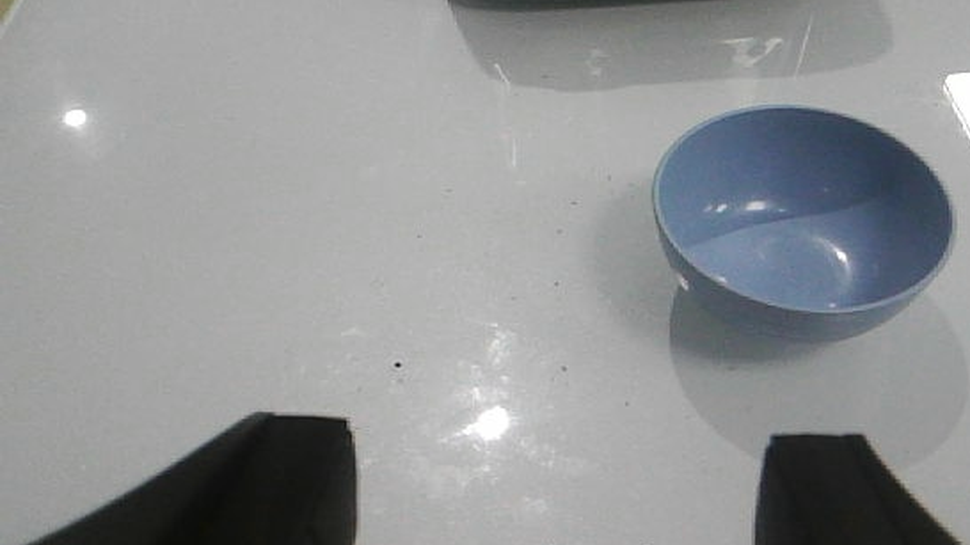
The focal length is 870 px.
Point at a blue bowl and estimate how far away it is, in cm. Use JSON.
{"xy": [803, 224], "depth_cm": 45.4}
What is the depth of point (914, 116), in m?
0.519
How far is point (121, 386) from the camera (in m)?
0.405
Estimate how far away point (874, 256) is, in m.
0.428
